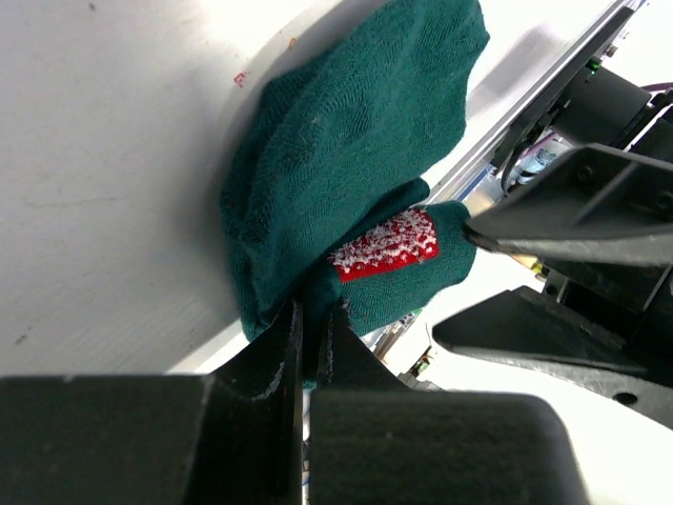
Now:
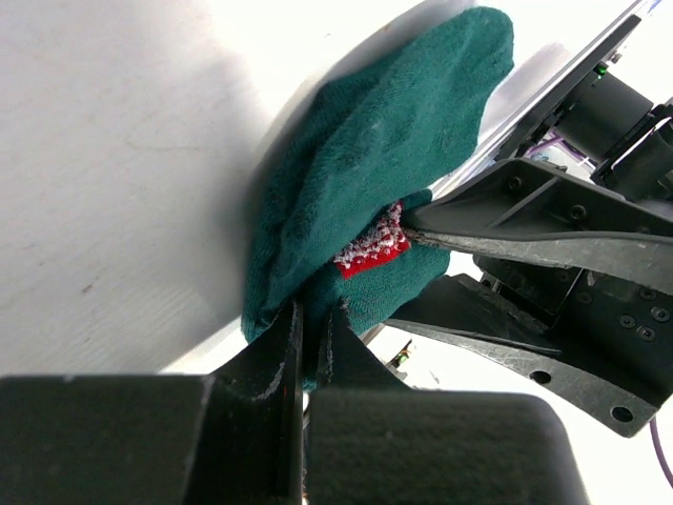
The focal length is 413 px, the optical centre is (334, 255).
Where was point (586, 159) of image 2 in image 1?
hidden
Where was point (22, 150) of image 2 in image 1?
out of view
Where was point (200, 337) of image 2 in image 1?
[172, 353]
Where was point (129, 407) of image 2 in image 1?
on the gripper
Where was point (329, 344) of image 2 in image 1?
on the gripper
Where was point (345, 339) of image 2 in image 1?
on the gripper
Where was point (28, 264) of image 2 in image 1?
out of view
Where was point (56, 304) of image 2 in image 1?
out of view
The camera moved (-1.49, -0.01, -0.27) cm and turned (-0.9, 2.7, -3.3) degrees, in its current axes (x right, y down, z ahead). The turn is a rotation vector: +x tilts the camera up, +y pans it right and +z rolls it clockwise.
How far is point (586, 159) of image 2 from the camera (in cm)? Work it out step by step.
In image 1: hidden, so can't triangulate
Depth by eye ≈ 37.3 cm
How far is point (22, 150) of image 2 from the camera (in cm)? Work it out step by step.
In image 1: out of view, so can't triangulate
Depth by eye ≈ 4.0 cm
